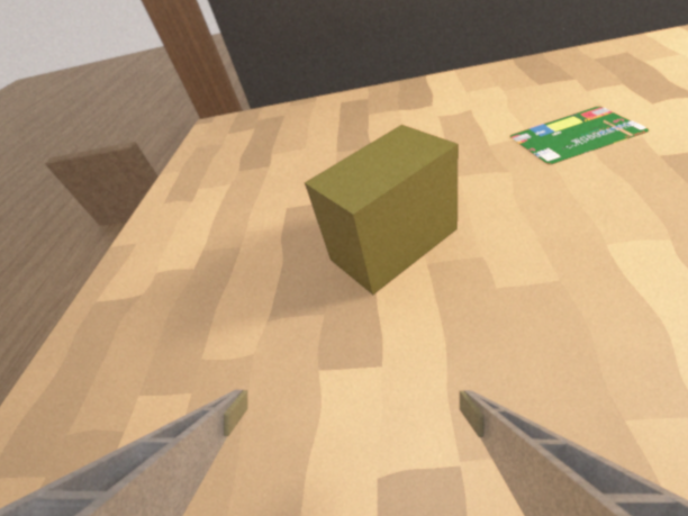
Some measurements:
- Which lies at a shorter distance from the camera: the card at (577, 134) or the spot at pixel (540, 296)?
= spot at pixel (540, 296)
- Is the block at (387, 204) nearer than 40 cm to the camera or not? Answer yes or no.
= yes
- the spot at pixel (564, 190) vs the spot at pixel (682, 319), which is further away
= spot at pixel (564, 190)
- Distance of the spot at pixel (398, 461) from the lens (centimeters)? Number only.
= 16.0
